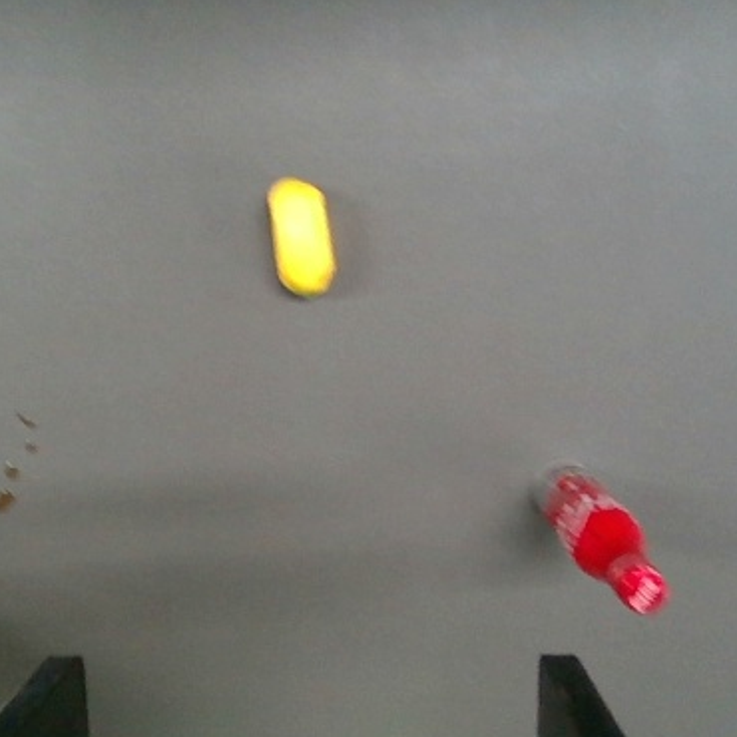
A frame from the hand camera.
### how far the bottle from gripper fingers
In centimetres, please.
39.0

